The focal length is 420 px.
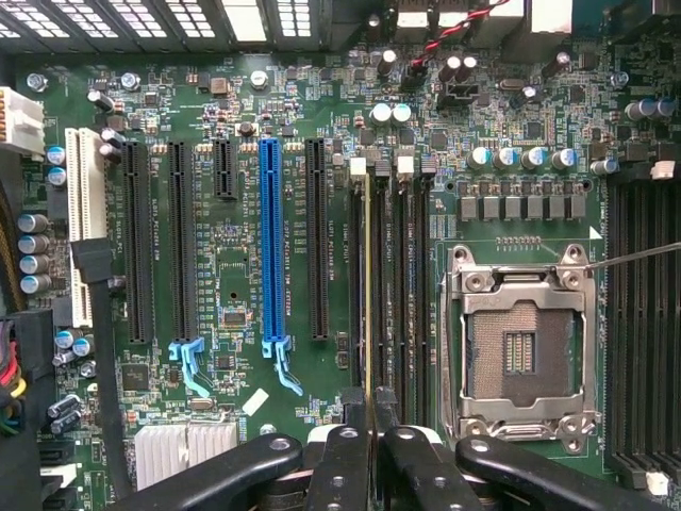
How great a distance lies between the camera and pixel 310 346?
200mm

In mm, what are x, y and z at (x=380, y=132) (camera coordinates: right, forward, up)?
(19, 198, 61)

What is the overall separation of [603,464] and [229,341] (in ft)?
0.642

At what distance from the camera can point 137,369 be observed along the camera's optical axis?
19.8 centimetres

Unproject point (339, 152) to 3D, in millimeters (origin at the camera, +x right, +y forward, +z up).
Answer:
(0, 197, 51)

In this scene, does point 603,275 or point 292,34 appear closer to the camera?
point 292,34

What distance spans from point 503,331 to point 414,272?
0.170 feet

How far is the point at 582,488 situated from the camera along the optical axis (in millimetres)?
83

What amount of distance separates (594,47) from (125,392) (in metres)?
0.280

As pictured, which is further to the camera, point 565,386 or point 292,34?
point 565,386

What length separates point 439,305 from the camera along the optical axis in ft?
0.658

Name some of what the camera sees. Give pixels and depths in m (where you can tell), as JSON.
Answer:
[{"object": "ram", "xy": [369, 278]}, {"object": "square silver processor socket", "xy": [522, 346], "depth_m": 0.201}]

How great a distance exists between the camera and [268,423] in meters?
0.201

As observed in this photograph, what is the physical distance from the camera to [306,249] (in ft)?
0.647

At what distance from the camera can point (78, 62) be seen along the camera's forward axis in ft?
0.627

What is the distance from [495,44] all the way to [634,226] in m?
0.110

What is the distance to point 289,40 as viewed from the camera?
18.6 centimetres
